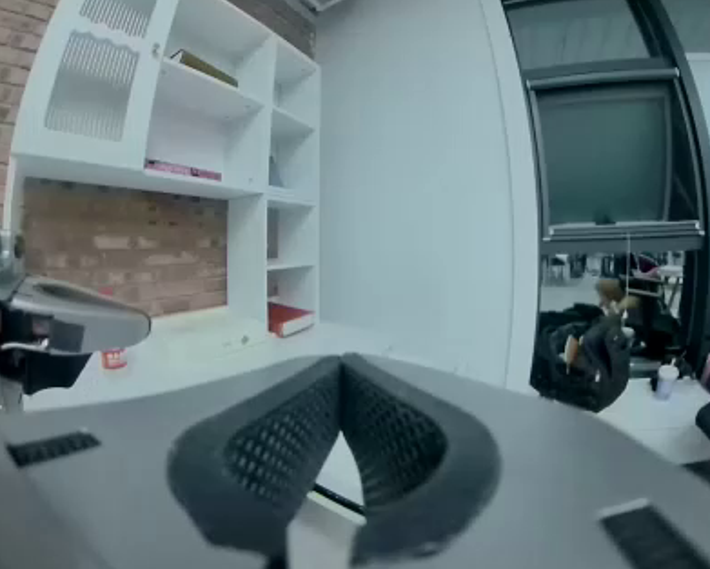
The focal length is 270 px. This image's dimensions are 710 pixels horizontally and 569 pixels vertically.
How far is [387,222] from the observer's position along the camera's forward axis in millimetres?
1303

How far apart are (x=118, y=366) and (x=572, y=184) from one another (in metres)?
1.910

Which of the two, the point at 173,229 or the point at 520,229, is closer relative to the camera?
the point at 173,229

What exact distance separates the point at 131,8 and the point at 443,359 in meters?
1.793

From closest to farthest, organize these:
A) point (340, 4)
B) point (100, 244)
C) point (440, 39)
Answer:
1. point (100, 244)
2. point (440, 39)
3. point (340, 4)

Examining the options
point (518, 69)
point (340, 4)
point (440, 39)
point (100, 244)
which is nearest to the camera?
point (100, 244)

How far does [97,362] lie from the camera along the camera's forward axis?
56.7 cm

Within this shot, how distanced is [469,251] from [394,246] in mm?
346

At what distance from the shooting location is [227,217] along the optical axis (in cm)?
106.6

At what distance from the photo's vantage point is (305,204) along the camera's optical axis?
3.456 feet

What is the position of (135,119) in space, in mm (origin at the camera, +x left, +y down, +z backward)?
(526, -366, -456)

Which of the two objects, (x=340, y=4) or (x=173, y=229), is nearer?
(x=173, y=229)

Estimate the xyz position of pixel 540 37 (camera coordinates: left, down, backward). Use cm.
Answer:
(-115.1, -137.2, -103.7)

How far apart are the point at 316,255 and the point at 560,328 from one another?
118.6 centimetres

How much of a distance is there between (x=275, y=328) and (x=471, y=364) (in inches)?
33.64

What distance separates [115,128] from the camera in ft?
1.604

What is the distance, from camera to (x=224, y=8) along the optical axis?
568 millimetres

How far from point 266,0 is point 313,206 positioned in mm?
1272

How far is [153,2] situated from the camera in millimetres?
388

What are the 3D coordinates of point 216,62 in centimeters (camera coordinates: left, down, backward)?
(56.6, -87.6, -79.8)

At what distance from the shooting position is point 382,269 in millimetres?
1358

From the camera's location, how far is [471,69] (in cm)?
96.4
